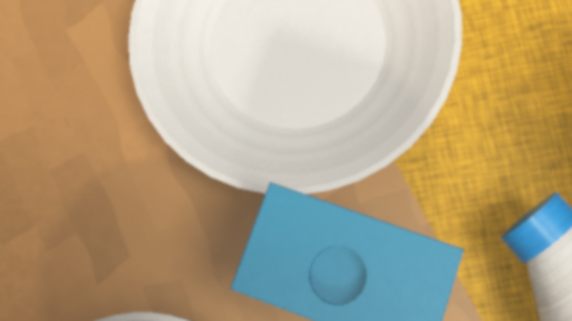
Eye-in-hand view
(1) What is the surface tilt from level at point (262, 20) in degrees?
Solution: 0 degrees
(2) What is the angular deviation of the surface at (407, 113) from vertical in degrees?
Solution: 56 degrees
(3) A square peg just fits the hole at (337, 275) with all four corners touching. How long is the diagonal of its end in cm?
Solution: 2.1 centimeters
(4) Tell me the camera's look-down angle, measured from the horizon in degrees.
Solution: 77 degrees
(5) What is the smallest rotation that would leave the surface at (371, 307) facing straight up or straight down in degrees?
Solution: 0 degrees
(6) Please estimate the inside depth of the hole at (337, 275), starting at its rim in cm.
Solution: 0.4 centimeters
